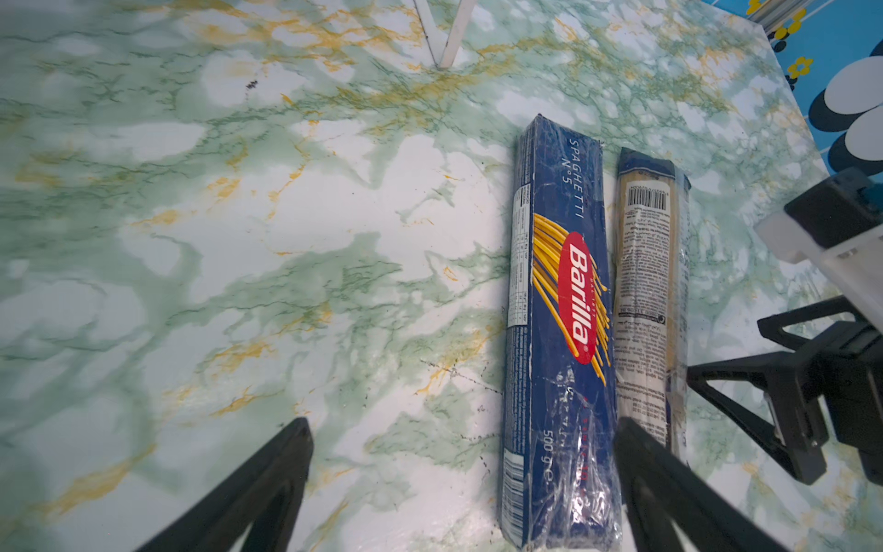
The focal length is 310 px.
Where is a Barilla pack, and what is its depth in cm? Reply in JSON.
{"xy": [559, 493], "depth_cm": 16.7}
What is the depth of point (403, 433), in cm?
18.2
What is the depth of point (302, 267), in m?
0.186
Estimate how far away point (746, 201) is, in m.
0.381
